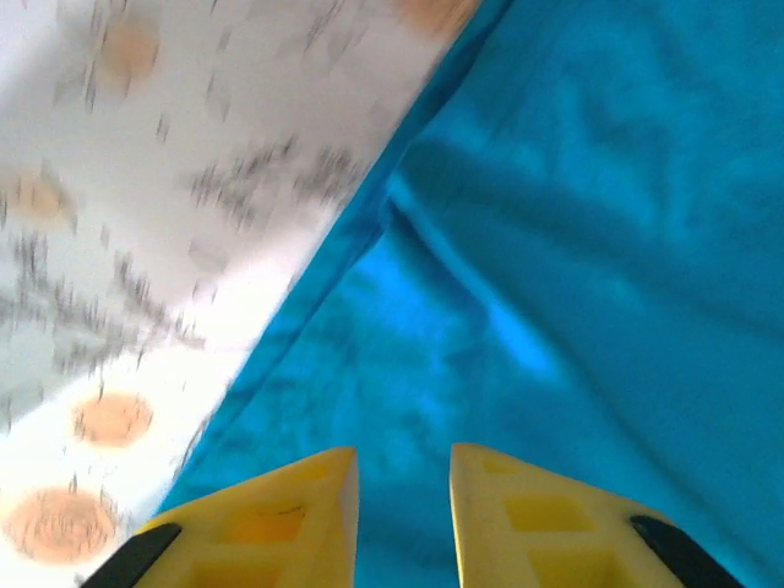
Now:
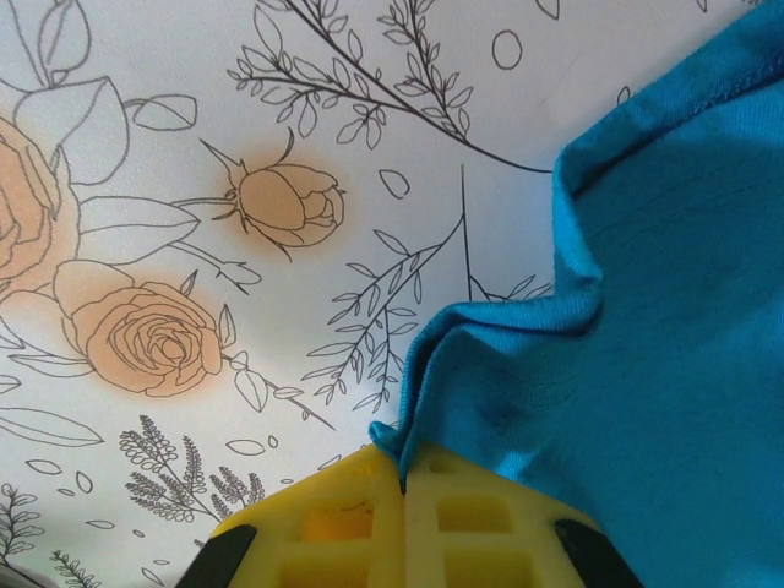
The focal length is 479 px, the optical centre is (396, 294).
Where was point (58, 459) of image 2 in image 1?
out of view
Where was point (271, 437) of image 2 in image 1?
hidden
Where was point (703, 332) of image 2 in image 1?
[448, 395]
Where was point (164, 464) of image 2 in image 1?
out of view
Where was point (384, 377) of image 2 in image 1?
hidden
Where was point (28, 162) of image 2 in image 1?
out of view
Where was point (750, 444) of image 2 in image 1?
[556, 457]
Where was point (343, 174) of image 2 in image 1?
[140, 391]
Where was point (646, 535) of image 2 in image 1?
hidden
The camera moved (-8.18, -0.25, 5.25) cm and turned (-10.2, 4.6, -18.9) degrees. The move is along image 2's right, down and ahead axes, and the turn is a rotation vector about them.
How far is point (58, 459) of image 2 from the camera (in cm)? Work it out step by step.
In image 1: out of view, so can't triangulate
Depth ≈ 10.2 cm
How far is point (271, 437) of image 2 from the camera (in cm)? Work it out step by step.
In image 1: hidden, so can't triangulate
Depth ≈ 11.1 cm
